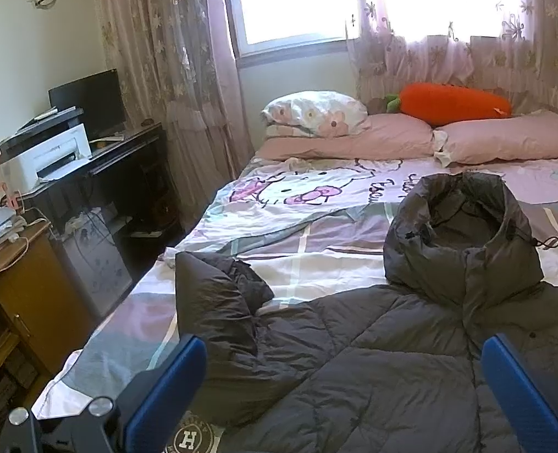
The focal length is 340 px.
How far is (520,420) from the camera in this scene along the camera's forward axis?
0.065 metres

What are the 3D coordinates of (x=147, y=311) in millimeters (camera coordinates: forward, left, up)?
(643, 278, -170)

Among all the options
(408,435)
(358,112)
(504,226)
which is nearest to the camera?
(408,435)

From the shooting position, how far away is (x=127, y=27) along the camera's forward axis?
155.2cm

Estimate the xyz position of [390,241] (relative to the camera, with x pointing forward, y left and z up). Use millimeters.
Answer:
(601, -206, -28)

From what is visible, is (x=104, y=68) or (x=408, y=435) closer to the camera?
(x=408, y=435)

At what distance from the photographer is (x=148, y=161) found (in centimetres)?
177.0

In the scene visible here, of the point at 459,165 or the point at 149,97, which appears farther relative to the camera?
the point at 149,97

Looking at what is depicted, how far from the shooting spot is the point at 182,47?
143.1 cm

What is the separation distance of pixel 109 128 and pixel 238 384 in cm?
187.6

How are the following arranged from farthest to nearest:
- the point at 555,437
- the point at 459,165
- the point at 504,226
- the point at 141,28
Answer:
the point at 141,28 > the point at 459,165 > the point at 504,226 > the point at 555,437

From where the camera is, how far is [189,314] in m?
0.464

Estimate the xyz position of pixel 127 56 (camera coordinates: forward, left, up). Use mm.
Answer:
(1660, 933, 980)

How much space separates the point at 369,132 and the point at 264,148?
16.56 inches

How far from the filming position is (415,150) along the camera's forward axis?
3.687ft

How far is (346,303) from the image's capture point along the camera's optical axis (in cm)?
54.3

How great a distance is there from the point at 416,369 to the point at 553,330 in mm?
235

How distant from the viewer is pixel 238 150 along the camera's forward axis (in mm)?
1758

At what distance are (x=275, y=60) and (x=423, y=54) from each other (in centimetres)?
71.2

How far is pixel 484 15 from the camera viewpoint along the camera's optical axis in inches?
41.11

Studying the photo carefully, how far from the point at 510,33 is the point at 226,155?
151.9 cm

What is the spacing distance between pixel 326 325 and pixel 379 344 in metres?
0.093

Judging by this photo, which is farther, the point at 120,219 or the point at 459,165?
the point at 120,219
